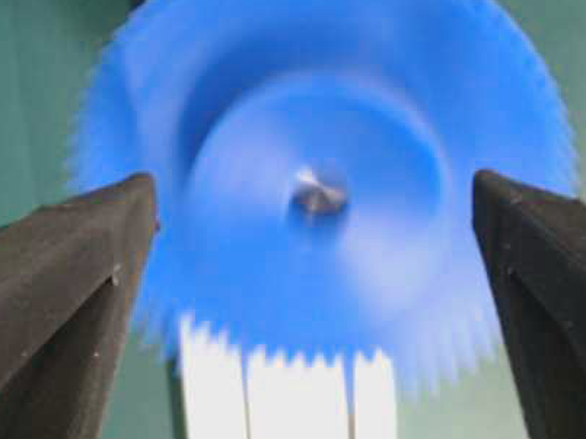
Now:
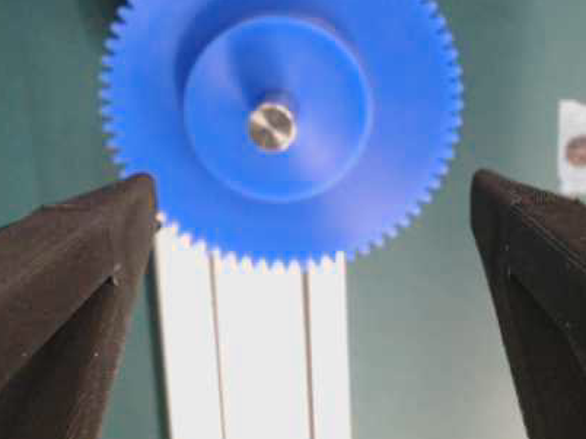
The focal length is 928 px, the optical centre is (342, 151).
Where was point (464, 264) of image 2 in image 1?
hidden
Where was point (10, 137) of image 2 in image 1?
[11, 170]
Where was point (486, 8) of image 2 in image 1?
[559, 22]
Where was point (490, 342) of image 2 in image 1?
hidden
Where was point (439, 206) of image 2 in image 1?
hidden
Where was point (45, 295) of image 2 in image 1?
on the gripper
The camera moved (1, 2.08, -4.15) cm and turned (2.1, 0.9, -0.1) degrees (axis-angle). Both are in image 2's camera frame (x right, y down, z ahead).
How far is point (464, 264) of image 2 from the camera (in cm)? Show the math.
Same point in image 1: hidden, so can't triangulate
Estimated depth: about 33.0 cm
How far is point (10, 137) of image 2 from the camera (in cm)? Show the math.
Same point in image 1: (11, 170)
Lens distortion: small
With the camera's turn undone = (11, 170) rotated by (-2.1, -0.9, 0.1) degrees = (-6, 204)
Shift in y = 204 - 137 = 67 px
Pixels from centre = 204 - 151 = 53 px
Depth = (focal length * move down - pixels from centre * move ahead) / shift = (928 * 2.08 - 53 * (-4.15)) / 67 = (1930.24 - (-219.95)) / 67 = 2150.19 / 67 = 32.1 cm
